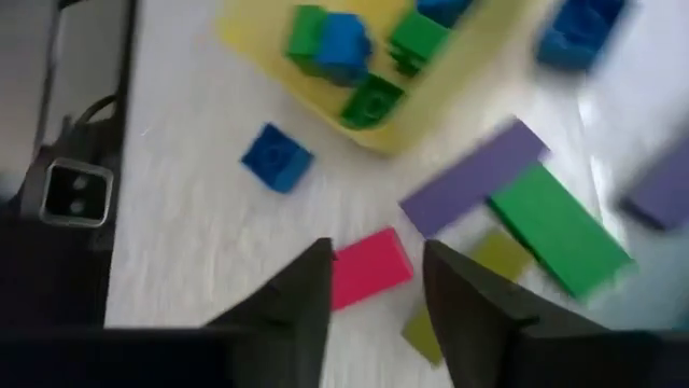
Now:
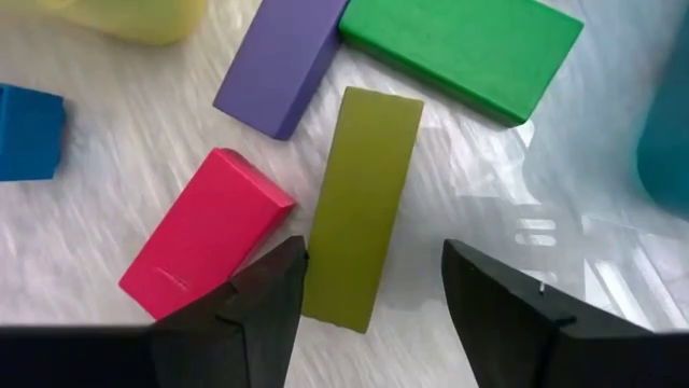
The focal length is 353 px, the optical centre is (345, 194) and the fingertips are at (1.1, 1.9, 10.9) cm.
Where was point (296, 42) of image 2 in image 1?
[462, 193]
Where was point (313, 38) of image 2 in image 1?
[472, 194]
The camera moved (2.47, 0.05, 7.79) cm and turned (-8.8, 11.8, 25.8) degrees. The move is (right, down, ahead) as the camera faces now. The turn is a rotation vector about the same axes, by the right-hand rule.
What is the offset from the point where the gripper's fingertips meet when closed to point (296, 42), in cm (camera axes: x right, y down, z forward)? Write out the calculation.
In image 1: (462, 193)
Lens distortion: small
Corrected for the turn = (462, 193) rotated by (8.8, -11.8, -25.8) degrees = (366, 107)
Parallax in x = 366 - 296 = 70 px
Pixels from centre = 366 - 345 = 21 px
Depth = (focal length * move right - pixels from centre * move ahead) / parallax = (353 * 2.47 - 21 * 7.79) / 70 = (871.91 - 163.59) / 70 = 708.32 / 70 = 10.1 cm
Right of the camera = (x - centre x) * depth / focal length = (296 - 345) * 10.1 / 353 = -1.4 cm
Down from the camera = (y - centre y) * depth / focal length = (42 - 194) * 10.1 / 353 = -4.3 cm
Offset = (right, down, depth) - fingertips = (-1.4, -4.3, 10.1) - (1.1, 1.9, 10.9) = (-2.5, -6.2, -0.8) cm
Between the fingers? no
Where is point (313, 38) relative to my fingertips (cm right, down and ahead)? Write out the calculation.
In image 1: (472, 194)
Lens distortion: small
Corrected for the turn = (472, 194) rotated by (8.8, -11.8, -25.8) degrees = (375, 104)
Parallax in y = 104 - 38 = 66 px
Pixels from centre = 104 - 194 = -90 px
Depth = (focal length * move down - pixels from centre * move ahead) / parallax = (353 * 0.05 - (-90) * 7.79) / 66 = (17.65 - (-701.1)) / 66 = 718.75 / 66 = 10.9 cm
Right of the camera = (x - centre x) * depth / focal length = (313 - 345) * 10.9 / 353 = -1.0 cm
Down from the camera = (y - centre y) * depth / focal length = (38 - 194) * 10.9 / 353 = -4.8 cm
Offset = (right, down, depth) - fingertips = (-1.0, -4.8, 10.9) - (1.1, 1.9, 10.9) = (-2.1, -6.7, 0.0) cm
Between the fingers? no
